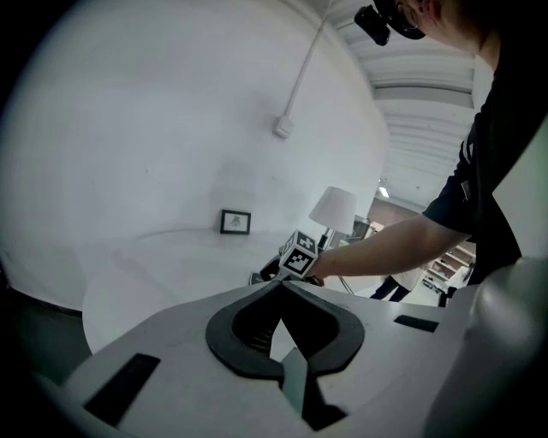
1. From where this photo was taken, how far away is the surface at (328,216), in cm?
51.1cm.
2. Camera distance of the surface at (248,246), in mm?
557mm.
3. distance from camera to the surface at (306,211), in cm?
92.9cm.
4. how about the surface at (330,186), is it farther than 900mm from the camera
No.
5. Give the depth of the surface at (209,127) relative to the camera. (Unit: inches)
16.6in.
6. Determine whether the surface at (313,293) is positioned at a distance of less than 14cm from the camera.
Yes.
